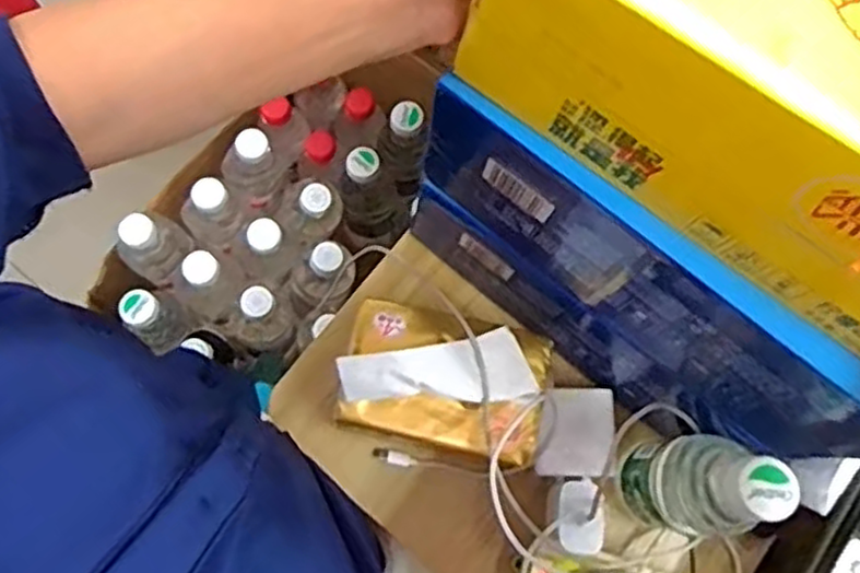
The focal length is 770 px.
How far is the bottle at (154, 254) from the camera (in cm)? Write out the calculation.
Endpoints: (119, 222), (178, 267)
Physical size ≈ 7.4 cm
Apparent size = √((178 − 119)² + (267 − 222)²) = 74 px
Depth = focal length × physical size ÷ apparent size = 770 × 7.4 ÷ 74 = 77.0 cm
